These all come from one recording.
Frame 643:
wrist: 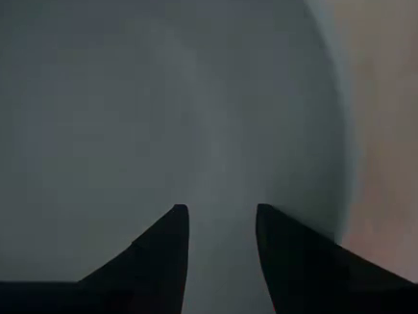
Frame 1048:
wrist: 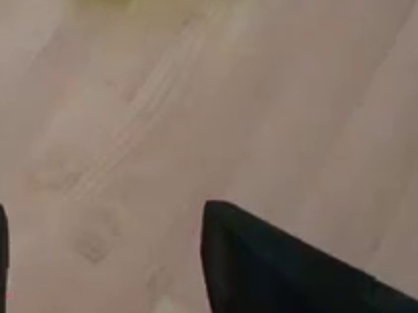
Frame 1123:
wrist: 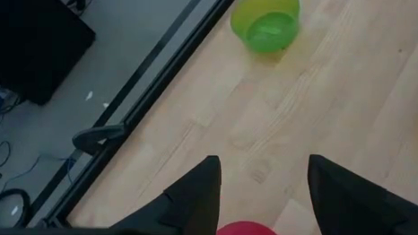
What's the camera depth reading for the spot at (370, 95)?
15.1 inches.
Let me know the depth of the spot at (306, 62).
17.9 inches.
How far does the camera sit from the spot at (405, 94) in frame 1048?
16.7 inches.
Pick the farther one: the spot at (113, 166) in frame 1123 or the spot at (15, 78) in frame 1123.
The spot at (15, 78) in frame 1123.
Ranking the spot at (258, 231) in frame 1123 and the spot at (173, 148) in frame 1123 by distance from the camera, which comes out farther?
The spot at (173, 148) in frame 1123.
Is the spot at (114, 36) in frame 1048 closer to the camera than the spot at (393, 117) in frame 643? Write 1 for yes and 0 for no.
0
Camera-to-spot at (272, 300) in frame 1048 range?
3.4 inches.
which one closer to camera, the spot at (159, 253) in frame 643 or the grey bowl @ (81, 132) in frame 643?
The spot at (159, 253) in frame 643.
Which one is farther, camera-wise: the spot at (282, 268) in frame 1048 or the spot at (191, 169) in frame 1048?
The spot at (191, 169) in frame 1048.
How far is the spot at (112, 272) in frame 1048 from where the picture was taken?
15.7 inches.
